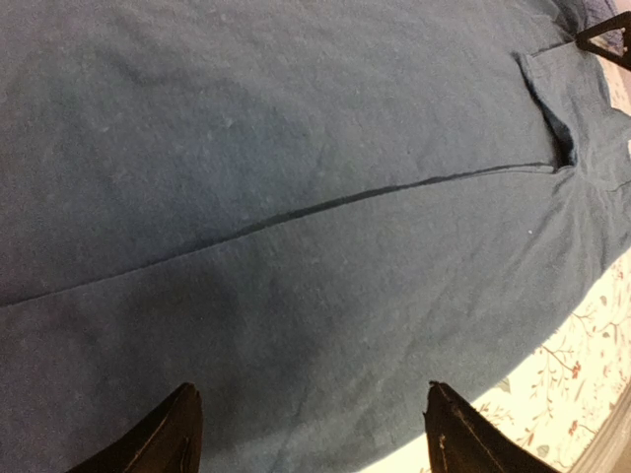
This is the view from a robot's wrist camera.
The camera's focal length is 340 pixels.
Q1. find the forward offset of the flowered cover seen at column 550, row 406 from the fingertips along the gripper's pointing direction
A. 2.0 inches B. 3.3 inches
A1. A

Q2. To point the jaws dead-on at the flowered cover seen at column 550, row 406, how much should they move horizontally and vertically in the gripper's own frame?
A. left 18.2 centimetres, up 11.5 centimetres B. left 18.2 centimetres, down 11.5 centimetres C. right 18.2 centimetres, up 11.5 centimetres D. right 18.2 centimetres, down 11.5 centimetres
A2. D

